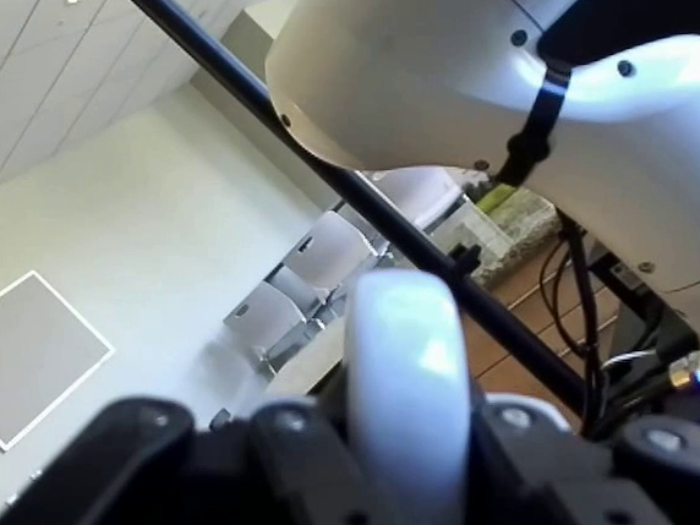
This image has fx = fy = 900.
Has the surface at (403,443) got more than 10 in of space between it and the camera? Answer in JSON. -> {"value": false}
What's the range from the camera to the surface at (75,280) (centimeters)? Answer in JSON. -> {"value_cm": 584.6}
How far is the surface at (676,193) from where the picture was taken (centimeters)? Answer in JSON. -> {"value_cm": 46.2}
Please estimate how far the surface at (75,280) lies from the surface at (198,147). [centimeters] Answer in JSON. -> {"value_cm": 155.2}
